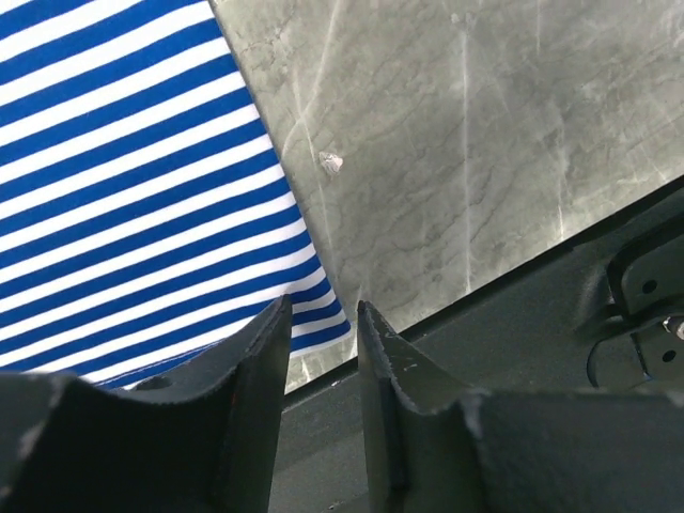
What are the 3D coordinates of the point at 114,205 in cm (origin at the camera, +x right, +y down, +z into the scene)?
(-7.5, -1.8, 13.8)

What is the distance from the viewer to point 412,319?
0.17 meters

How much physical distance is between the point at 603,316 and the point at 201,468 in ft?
0.58

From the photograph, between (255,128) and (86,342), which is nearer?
(255,128)

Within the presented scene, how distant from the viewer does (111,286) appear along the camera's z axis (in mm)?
149

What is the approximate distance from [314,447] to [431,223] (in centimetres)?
11.3

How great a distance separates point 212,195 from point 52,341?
8.5 centimetres

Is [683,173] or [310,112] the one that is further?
[683,173]

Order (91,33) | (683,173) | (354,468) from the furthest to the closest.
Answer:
1. (354,468)
2. (683,173)
3. (91,33)

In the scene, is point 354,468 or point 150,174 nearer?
point 150,174

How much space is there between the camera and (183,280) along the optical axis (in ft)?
0.49

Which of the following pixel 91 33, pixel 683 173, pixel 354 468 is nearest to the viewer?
pixel 91 33

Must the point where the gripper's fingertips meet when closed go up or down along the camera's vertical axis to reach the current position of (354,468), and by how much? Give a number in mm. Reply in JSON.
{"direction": "down", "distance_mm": 80}

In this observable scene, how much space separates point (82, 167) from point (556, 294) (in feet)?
0.59

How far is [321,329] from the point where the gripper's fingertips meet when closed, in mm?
19

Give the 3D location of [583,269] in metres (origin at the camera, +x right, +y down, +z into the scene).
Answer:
(0.097, 0.004, 0.166)

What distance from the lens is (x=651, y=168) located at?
6.02 inches

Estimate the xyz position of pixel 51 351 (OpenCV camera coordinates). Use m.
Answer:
(-0.109, 0.035, 0.157)

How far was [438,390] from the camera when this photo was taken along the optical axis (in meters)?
0.07

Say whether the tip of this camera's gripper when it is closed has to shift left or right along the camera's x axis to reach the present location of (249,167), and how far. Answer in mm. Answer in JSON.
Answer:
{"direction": "left", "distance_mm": 24}

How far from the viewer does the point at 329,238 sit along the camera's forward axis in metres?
0.15

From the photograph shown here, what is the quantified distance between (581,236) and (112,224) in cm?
17.3

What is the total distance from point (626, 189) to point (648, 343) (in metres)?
0.07

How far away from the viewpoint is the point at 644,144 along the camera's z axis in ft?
0.49

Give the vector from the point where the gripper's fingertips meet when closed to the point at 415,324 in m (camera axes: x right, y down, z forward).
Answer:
(0.036, 0.009, 0.021)

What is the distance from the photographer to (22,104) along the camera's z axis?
4.86 inches

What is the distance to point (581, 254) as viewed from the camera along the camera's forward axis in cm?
16.4
